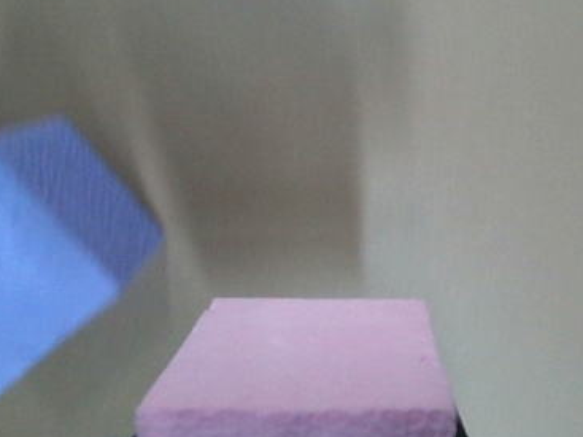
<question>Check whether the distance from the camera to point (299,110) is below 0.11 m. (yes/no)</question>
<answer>No</answer>
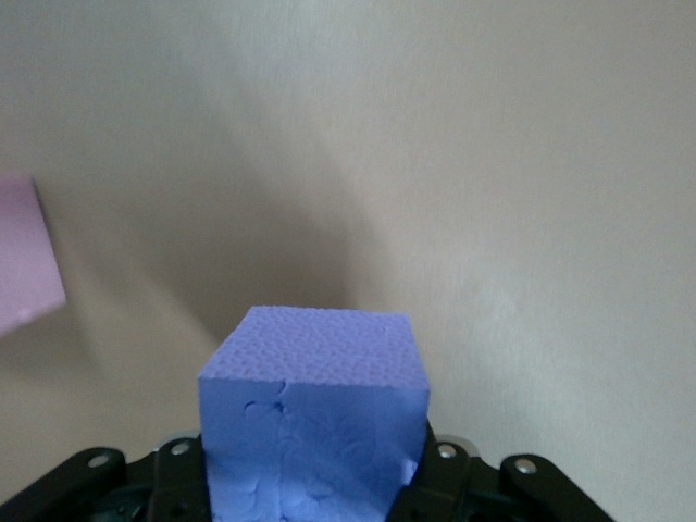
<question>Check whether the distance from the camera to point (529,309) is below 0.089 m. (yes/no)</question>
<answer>No</answer>
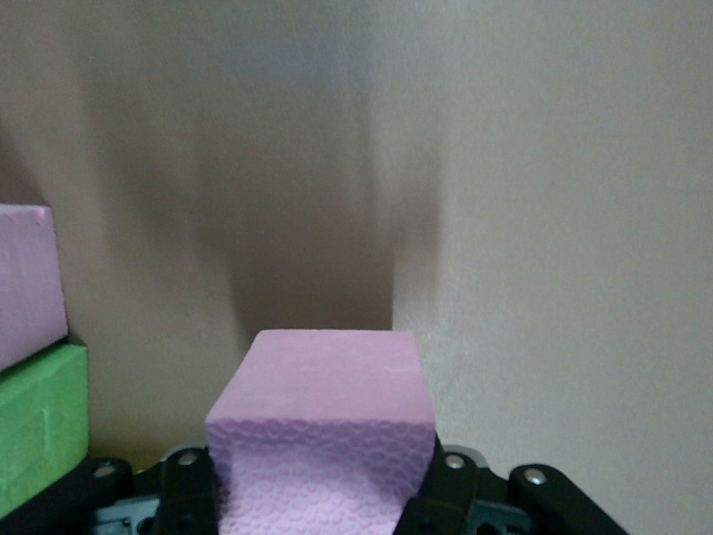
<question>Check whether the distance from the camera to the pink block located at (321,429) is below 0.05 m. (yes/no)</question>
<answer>No</answer>
